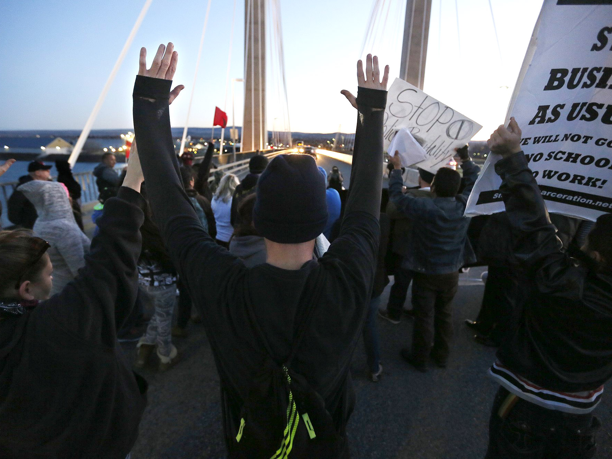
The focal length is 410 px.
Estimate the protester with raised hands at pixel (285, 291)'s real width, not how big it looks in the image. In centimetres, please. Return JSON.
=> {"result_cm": 49.1}
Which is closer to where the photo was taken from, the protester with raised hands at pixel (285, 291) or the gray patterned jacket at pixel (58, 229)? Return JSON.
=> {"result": "protester with raised hands"}
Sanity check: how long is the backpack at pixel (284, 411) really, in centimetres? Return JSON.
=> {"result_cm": 44.5}
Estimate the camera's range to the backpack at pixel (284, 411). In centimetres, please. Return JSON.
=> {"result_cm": 98.8}
